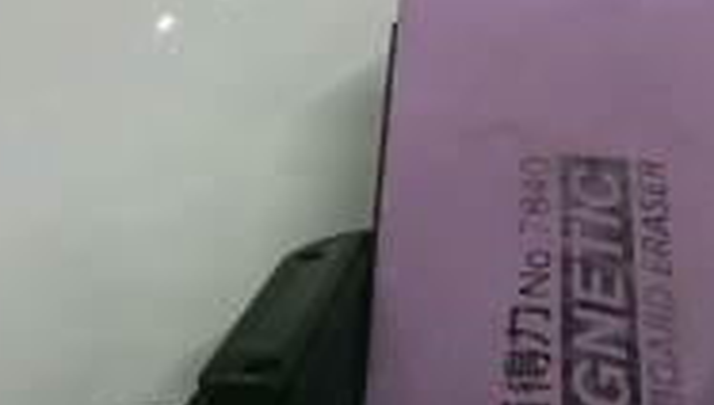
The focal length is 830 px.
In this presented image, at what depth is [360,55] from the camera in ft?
0.490

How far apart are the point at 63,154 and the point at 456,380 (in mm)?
88

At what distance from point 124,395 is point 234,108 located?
1.97 inches

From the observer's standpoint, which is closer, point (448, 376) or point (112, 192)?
point (448, 376)

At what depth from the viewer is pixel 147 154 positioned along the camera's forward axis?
0.142m

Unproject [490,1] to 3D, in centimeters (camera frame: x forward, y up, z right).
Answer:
(10.3, 2.5, 1.7)

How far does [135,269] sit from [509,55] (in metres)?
0.067

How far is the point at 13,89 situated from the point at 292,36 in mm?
46

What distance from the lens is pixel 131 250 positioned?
0.134 metres

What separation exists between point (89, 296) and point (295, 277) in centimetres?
5.6

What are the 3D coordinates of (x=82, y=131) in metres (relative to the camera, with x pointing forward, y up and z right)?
(0.146, 0.011, -0.043)

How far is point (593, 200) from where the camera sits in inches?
3.49

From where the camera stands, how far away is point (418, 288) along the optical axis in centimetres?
8.5

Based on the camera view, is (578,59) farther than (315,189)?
No

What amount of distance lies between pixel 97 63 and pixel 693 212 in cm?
10.6

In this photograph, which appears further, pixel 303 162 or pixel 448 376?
pixel 303 162

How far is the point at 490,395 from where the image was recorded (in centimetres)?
7.9

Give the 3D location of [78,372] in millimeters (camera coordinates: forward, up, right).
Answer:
(125, -25, -39)

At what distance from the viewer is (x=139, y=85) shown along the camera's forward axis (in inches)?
5.88

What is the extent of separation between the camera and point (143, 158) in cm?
14.2

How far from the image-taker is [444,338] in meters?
0.083
